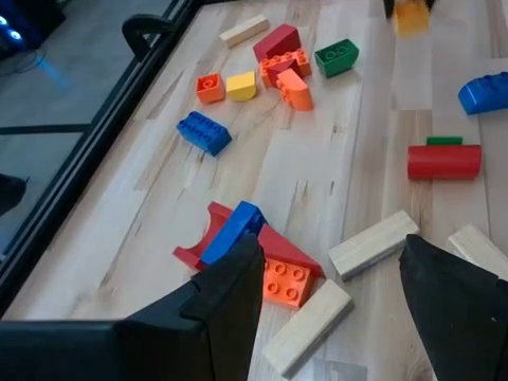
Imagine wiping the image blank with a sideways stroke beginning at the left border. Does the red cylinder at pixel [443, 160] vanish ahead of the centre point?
no
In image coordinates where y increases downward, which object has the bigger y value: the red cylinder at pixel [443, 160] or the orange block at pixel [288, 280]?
the orange block
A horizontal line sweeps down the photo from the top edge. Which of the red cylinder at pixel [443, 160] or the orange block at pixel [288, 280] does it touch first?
the red cylinder
